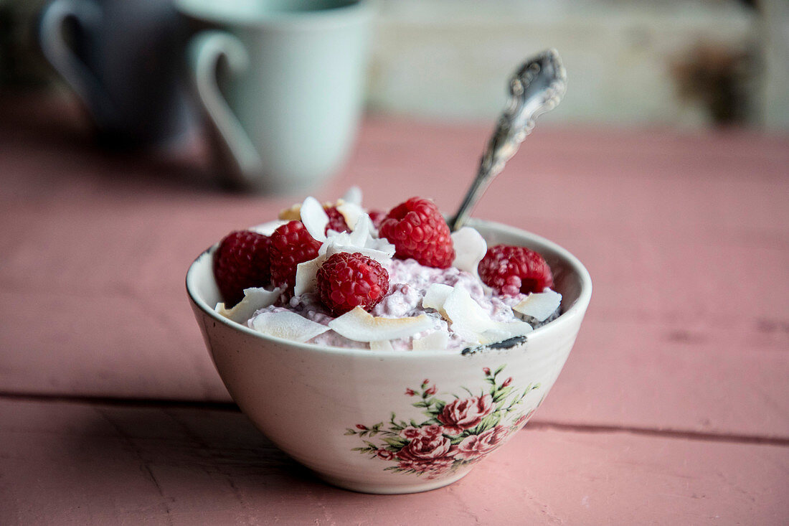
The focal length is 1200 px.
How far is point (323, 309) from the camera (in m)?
0.364
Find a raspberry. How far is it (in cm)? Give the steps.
Position in the image: (514, 270)
Endpoints: (479, 265), (552, 276)
Size in the image = √((552 - 479)² + (276 - 265)²) = 74 px
True size ≈ 2.4 cm
Depth = focal length × true size / size in the image = 1200 × 2.4 / 74 = 38.9 cm
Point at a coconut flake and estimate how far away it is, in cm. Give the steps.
Position in the image: (377, 326)
Endpoints: (329, 325), (432, 326)
Size in the image = √((432 - 329)² + (326 - 325)²) = 103 px
True size ≈ 3.0 cm
Depth = focal length × true size / size in the image = 1200 × 3.0 / 103 = 35.0 cm
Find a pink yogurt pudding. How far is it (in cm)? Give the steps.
Position in the image: (404, 299)
Endpoints: (219, 304), (558, 306)
Size in the image = √((558 - 219)² + (306 - 304)²) = 339 px
True size ≈ 10.3 cm
Depth = focal length × true size / size in the image = 1200 × 10.3 / 339 = 36.5 cm
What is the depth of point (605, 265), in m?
0.565
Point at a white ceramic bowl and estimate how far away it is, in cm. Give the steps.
Position in the image: (391, 387)
Endpoints: (237, 400), (559, 372)
Size in the image = √((559 - 237)² + (400 - 372)²) = 323 px
True size ≈ 9.3 cm
Depth = focal length × true size / size in the image = 1200 × 9.3 / 323 = 34.6 cm
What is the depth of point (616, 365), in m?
0.461
